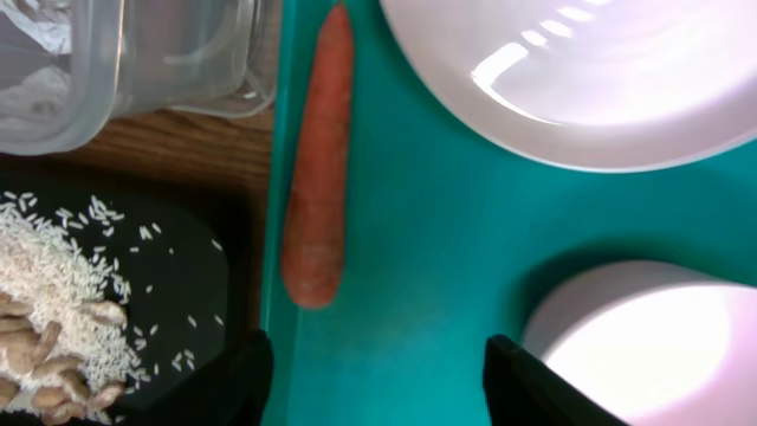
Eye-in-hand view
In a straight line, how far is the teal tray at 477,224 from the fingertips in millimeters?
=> 103 mm
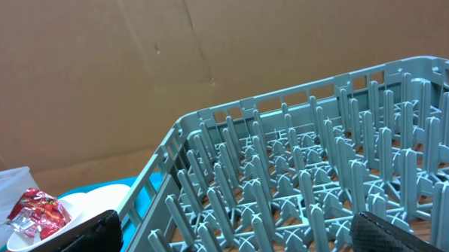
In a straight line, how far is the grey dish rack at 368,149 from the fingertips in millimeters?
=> 328 mm
